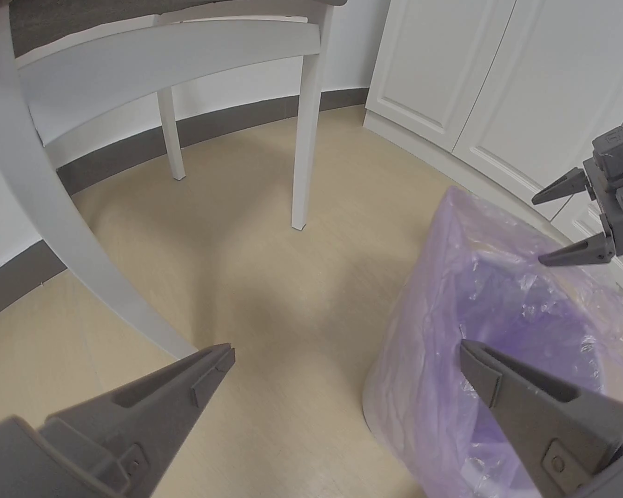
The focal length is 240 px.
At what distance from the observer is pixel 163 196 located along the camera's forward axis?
558mm

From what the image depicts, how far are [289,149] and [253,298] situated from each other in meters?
0.525

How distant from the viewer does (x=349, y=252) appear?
19.95 inches

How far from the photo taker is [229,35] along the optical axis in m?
0.133

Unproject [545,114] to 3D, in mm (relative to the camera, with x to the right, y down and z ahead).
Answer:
(625, -358, 406)

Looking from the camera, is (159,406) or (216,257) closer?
(159,406)

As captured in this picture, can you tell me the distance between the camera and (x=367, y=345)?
385 millimetres

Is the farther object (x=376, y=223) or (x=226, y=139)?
(x=226, y=139)

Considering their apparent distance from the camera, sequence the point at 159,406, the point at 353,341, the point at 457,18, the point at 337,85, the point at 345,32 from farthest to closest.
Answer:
the point at 337,85
the point at 345,32
the point at 457,18
the point at 353,341
the point at 159,406

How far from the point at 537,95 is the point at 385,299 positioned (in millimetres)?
685

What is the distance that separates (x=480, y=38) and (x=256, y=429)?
1013 millimetres

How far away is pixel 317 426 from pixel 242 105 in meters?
0.898

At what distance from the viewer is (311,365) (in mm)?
359

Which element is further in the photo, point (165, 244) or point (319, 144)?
point (319, 144)

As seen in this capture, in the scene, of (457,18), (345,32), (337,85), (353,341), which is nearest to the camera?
(353,341)

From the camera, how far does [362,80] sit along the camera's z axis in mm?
1013

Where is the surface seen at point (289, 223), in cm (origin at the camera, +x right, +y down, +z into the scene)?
(-4.9, -5.8, 54.4)

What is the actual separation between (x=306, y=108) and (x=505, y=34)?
2.081 ft

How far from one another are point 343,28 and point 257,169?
0.711 m

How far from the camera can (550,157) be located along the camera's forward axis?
0.449m

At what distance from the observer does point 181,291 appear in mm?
415

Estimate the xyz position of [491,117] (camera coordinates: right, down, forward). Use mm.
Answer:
(528, -387, 530)

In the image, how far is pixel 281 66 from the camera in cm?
72.3
